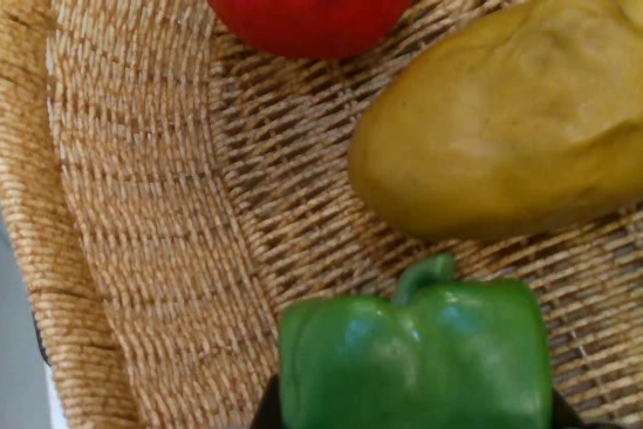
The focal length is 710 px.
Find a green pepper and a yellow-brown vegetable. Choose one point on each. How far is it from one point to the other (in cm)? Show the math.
Green pepper: pixel (417, 393), depth ≈ 14.5 cm
Yellow-brown vegetable: pixel (508, 131), depth ≈ 16.5 cm
Gap across the image ≈ 6.3 cm
Depth gap = 16.5 − 14.5 = 2.0 cm
Straight-line distance = √(gap across the image² + depth gap²) = √(6.3² + 2.0²) = 6.6 cm
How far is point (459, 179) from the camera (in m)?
0.171
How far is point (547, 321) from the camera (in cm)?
21.6
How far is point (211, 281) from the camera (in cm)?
25.0
